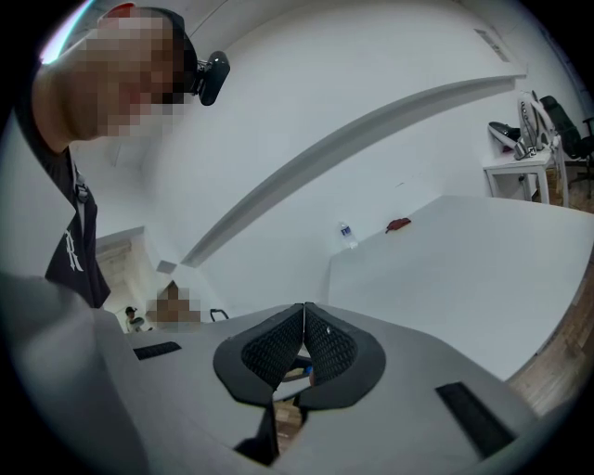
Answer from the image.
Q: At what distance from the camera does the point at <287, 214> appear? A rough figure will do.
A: About 1.00 m.
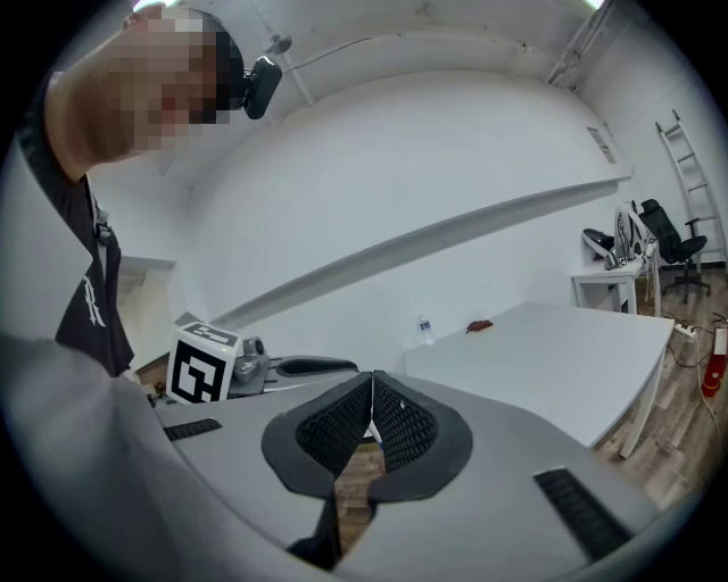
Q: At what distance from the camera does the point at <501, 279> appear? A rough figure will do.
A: About 0.98 m.
